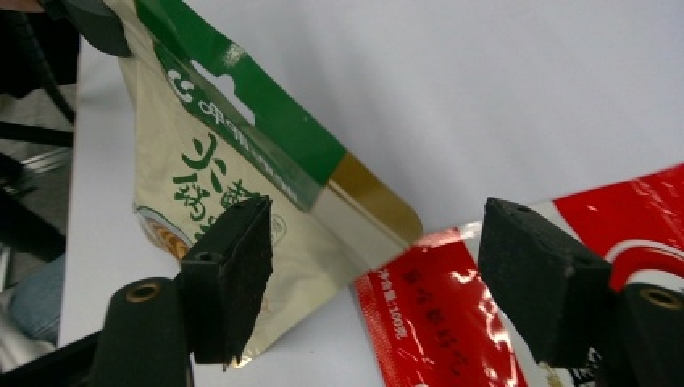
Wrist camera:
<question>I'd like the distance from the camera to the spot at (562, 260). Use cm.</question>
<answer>About 6.7 centimetres</answer>
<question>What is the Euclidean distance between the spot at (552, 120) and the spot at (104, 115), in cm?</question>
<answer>About 36.1 centimetres</answer>
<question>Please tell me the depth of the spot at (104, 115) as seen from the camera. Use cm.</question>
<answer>About 31.0 centimetres</answer>
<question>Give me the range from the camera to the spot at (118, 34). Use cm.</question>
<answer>About 11.8 centimetres</answer>
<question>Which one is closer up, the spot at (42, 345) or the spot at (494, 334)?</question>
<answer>The spot at (494, 334)</answer>
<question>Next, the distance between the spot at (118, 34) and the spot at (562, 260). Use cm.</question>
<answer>About 14.5 centimetres</answer>
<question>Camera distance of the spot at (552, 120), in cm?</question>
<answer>About 23.4 centimetres</answer>
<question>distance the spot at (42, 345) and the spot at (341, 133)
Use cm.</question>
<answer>About 34.7 centimetres</answer>
